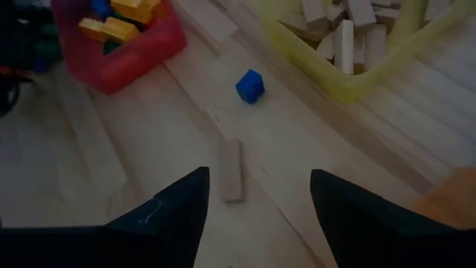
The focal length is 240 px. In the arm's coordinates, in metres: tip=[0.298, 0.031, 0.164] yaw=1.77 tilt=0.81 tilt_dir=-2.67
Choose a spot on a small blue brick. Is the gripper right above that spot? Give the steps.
Small blue brick: at (250, 85)
Going straight down, the gripper lands at: (293, 213)
Gap right in the picture ≈ -0.040 m
Gap up in the picture ≈ 0.155 m
Picture right, in the arm's axes = (cos(yaw), sin(yaw)) = (cos(1.77), sin(1.77)) = (-0.198, 0.980)
Picture up, in the arm's axes = (-sin(yaw), cos(yaw)) = (-0.980, -0.198)
Move = gap right × picture right + gap up × picture up = -0.040 × (-0.198, 0.980) + 0.155 × (-0.980, -0.198) = (-0.144, -0.070) m
Goal = tip + move = (0.298, 0.031) + (-0.144, -0.070) = (0.154, -0.039) m
Distance to move = √((-0.144)² + (-0.070)²) = 0.160 m
Lined up (within 0.02 m)? 0.160 ≥ 0.02, so no
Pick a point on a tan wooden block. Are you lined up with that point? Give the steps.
Tan wooden block: at (232, 170)
Going straight down, the gripper lands at: (293, 213)
Gap right in the picture ≈ -0.067 m
Gap up in the picture ≈ 0.050 m
Picture right, in the arm's axes = (cos(yaw), sin(yaw)) = (cos(1.77), sin(1.77)) = (-0.198, 0.980)
Picture up, in the arm's axes = (-sin(yaw), cos(yaw)) = (-0.980, -0.198)
Move = gap right × picture right + gap up × picture up = -0.067 × (-0.198, 0.980) + 0.050 × (-0.980, -0.198) = (-0.036, -0.076) m
Goal = tip + move = (0.298, 0.031) + (-0.036, -0.076) = (0.262, -0.045) m
Distance to move = √((-0.036)² + (-0.076)²) = 0.084 m
Lined up (within 0.02 m)? 0.084 ≥ 0.02, so no
